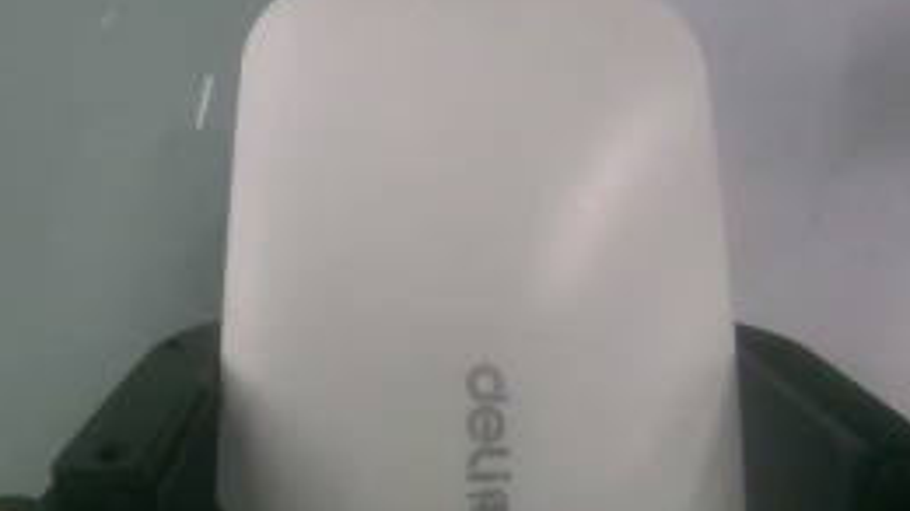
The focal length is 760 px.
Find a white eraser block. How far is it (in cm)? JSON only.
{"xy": [481, 442], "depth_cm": 8.5}
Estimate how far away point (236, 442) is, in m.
0.09
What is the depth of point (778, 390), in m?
0.08
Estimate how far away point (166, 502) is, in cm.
6.9
